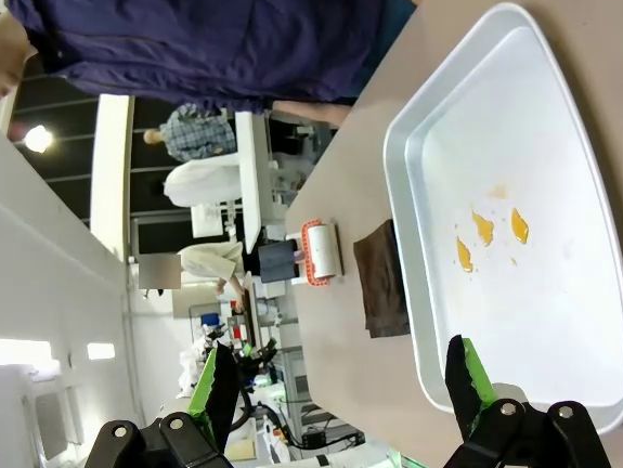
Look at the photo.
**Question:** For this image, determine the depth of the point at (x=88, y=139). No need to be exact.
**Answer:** Maybe 539 cm.

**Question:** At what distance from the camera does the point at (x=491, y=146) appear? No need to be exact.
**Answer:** Maybe 35 cm.

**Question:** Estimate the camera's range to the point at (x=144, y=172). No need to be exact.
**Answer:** Roughly 602 cm.

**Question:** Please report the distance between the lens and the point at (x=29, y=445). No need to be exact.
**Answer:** Approximately 196 cm.

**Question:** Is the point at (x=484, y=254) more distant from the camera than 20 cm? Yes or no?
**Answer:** Yes

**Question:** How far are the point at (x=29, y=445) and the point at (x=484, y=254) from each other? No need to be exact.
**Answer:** My estimate is 305 cm.

